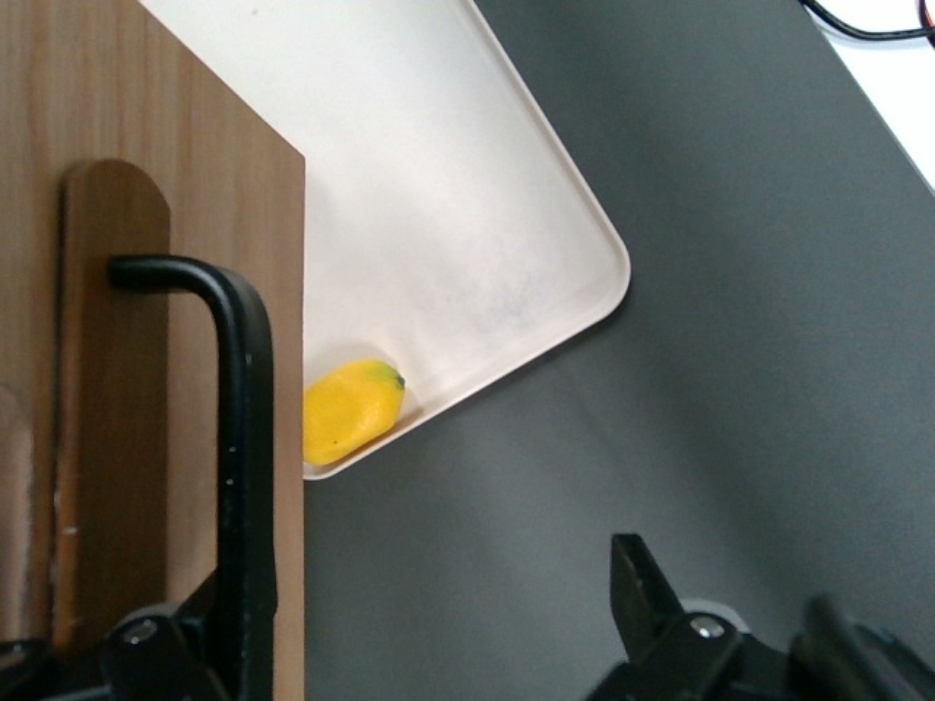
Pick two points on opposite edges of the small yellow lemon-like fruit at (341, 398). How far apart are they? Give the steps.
Real span ≈ 4.7 cm
Endpoints: (327, 375), (367, 441)
Apparent span = √((367 − 327)² + (441 − 375)²) = 77 px
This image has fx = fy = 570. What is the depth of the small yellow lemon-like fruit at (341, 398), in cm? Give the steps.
Distance = focal length × real span / apparent span = 570 × 4.7 / 77 = 34.8 cm
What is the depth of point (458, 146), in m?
0.37
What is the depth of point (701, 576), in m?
0.35
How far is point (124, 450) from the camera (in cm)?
12.5
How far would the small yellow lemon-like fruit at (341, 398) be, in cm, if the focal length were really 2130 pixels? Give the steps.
Distance = focal length × real span / apparent span = 2130 × 4.7 / 77 = 130.0 cm
